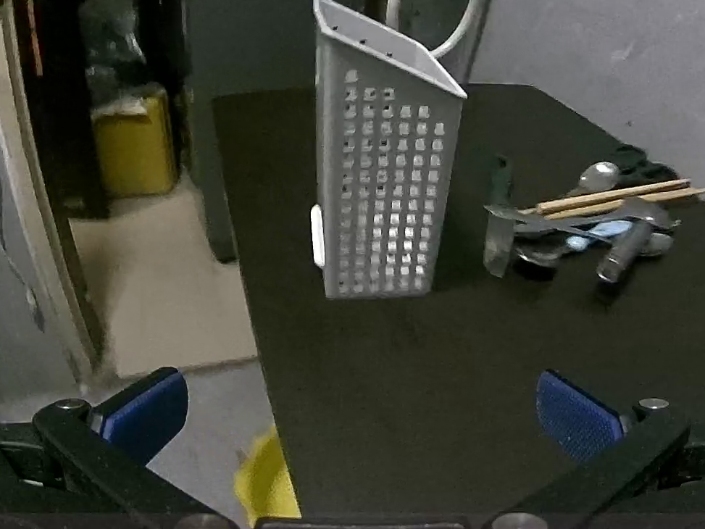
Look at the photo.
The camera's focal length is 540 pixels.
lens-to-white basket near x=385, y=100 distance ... 27.4 cm.
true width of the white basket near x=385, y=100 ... 7.7 cm.
